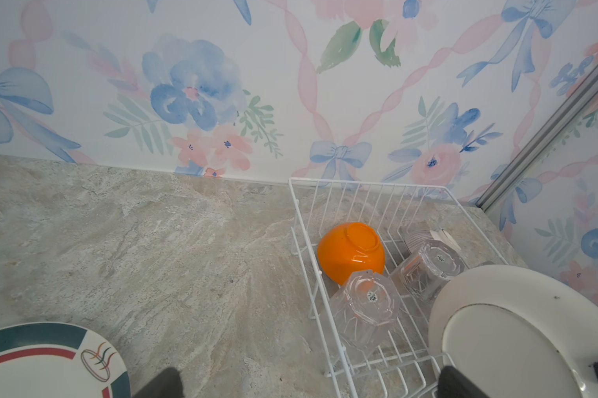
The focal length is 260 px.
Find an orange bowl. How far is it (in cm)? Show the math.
Position in the image: (351, 250)
Opposite edges: (318, 261), (381, 243)
Size in the image = sqrt((381 - 318)^2 + (261 - 243)^2) = 66 px
True size: about 10.2 cm
Distance from the camera = focal length * true size / size in the image = 260 * 10.2 / 66 = 40.2 cm
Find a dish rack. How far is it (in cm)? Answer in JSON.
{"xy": [385, 386], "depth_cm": 35.2}
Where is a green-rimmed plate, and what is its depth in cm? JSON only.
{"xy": [34, 381], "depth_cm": 25.6}
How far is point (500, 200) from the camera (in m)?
0.77
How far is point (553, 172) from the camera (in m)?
0.65
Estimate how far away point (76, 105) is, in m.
0.41
